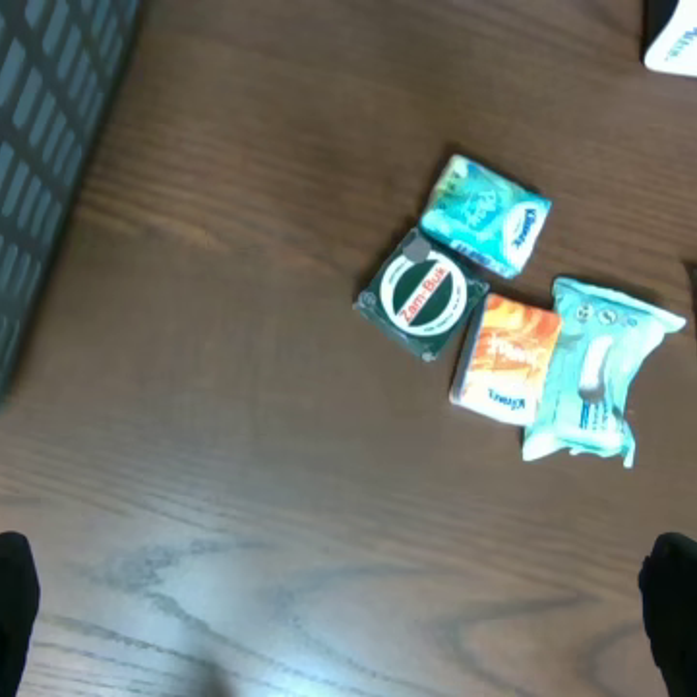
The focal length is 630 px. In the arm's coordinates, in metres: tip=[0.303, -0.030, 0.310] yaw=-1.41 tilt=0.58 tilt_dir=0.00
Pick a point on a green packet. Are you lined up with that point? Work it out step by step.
Green packet: at (421, 297)
Going straight down, the gripper lands at: (281, 454)
Gap right in the image ≈ 0.086 m
Gap up in the image ≈ 0.100 m
Image right, in the arm's axes = (cos(yaw), sin(yaw)) = (cos(-1.41), sin(-1.41)) = (0.160, -0.987)
Image up, in the arm's axes = (-sin(yaw), cos(yaw)) = (0.987, 0.160)
Move = gap right × image right + gap up × image up = 0.086 × (0.160, -0.987) + 0.100 × (0.987, 0.160) = (0.112, -0.069) m
Goal = tip + move = (0.303, -0.030) + (0.112, -0.069) = (0.415, -0.099) m
Distance to move = √(0.112² + (-0.069)²) = 0.132 m
Lined up (within 0.02 m)? 0.132 ≥ 0.02, so no
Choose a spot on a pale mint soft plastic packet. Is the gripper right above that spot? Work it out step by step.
Pale mint soft plastic packet: at (614, 328)
Going straight down, the gripper lands at: (281, 454)
Gap right in the image ≈ 0.210 m
Gap up in the image ≈ 0.082 m
Image right, in the arm's axes = (cos(yaw), sin(yaw)) = (cos(-1.41), sin(-1.41)) = (0.160, -0.987)
Image up, in the arm's axes = (-sin(yaw), cos(yaw)) = (0.987, 0.160)
Move = gap right × image right + gap up × image up = 0.210 × (0.160, -0.987) + 0.082 × (0.987, 0.160) = (0.115, -0.194) m
Goal = tip + move = (0.303, -0.030) + (0.115, -0.194) = (0.418, -0.224) m
Distance to move = √(0.115² + (-0.194)²) = 0.226 m
Lined up (within 0.02 m)? 0.226 ≥ 0.02, so no
